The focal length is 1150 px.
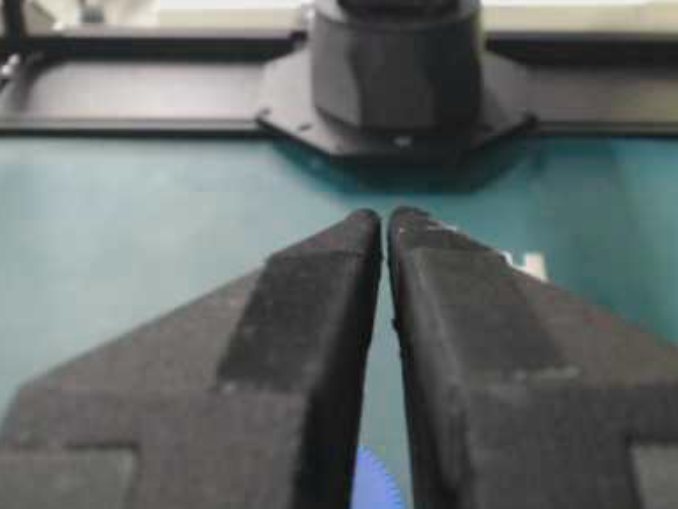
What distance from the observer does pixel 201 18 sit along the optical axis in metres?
0.990

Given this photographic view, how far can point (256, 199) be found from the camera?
693 mm

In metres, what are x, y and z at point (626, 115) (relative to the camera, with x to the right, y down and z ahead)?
(0.197, -0.096, 0.775)

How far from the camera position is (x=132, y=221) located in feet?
2.215

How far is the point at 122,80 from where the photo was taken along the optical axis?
2.763ft

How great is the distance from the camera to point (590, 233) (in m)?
0.652

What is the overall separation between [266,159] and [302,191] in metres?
0.048

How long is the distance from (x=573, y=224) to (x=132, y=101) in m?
0.331

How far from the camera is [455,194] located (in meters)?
0.691

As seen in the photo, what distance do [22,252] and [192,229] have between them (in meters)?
0.095

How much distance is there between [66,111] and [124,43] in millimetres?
100

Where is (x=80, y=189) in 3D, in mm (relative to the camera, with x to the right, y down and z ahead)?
(-158, -40, 708)

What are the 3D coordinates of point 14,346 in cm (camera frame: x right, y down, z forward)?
(-16.0, 4.5, 58.0)

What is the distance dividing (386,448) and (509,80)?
34.4cm

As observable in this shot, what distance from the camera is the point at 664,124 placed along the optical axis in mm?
758

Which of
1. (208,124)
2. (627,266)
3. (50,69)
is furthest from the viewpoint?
(50,69)

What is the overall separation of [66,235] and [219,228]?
0.087m

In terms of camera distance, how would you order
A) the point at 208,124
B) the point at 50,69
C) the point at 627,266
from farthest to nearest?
the point at 50,69 > the point at 208,124 > the point at 627,266

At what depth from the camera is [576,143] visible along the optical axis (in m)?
0.746

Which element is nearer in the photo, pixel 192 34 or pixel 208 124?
pixel 208 124

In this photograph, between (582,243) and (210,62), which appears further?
(210,62)

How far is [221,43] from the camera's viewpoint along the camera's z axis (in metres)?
0.866

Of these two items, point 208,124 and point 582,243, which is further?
point 208,124
